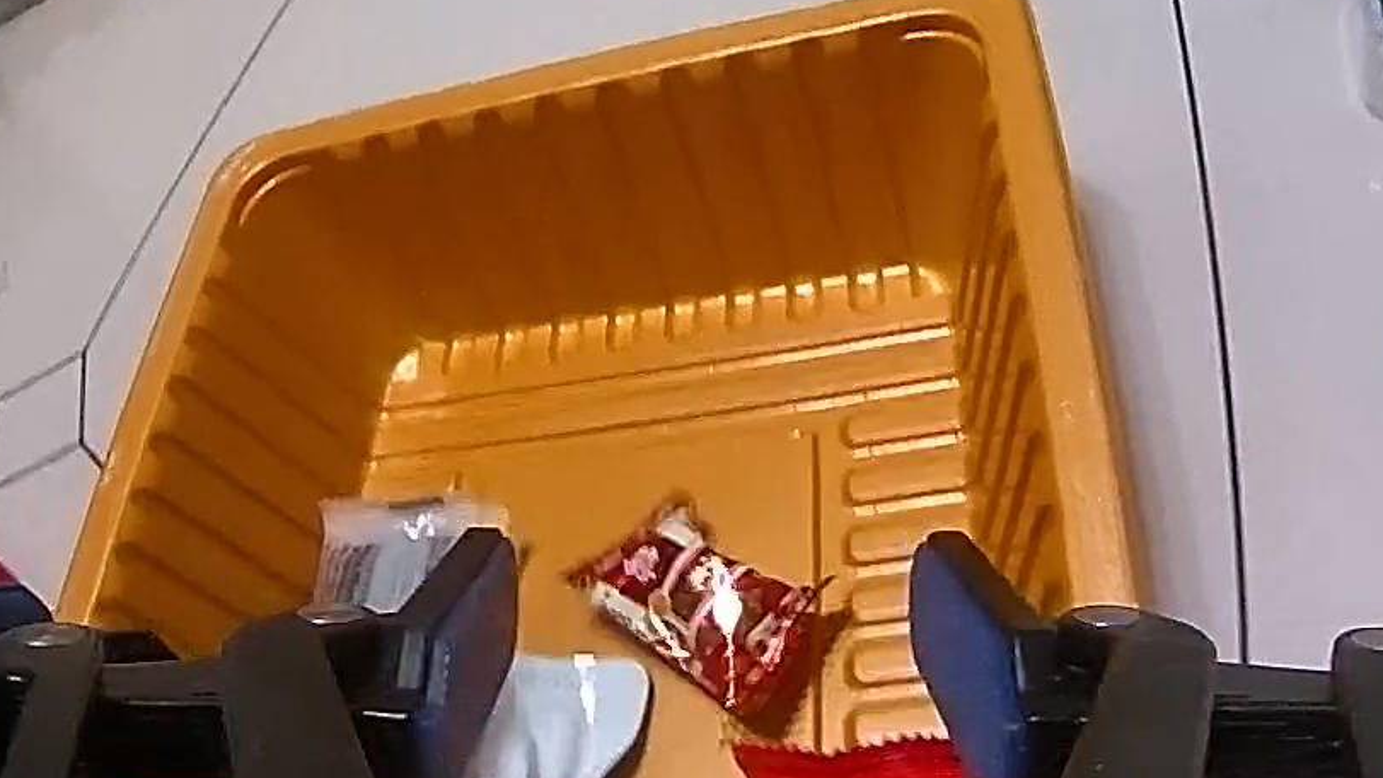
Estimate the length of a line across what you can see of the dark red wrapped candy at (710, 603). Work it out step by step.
Real span ≈ 5.0 cm
Edges: (626, 539), (808, 678)
Apparent span = √((808 − 626)² + (678 − 539)²) = 229 px
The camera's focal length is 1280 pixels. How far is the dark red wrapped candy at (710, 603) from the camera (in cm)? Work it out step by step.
Distance = focal length × real span ÷ apparent span = 1280 × 5.0 ÷ 229 = 27.9 cm
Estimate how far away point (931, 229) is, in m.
0.315
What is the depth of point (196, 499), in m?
0.278
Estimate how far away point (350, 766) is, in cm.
7.2
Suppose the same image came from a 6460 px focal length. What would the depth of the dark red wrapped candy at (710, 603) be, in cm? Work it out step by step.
Distance = focal length × real span ÷ apparent span = 6460 × 5.0 ÷ 229 = 141.0 cm
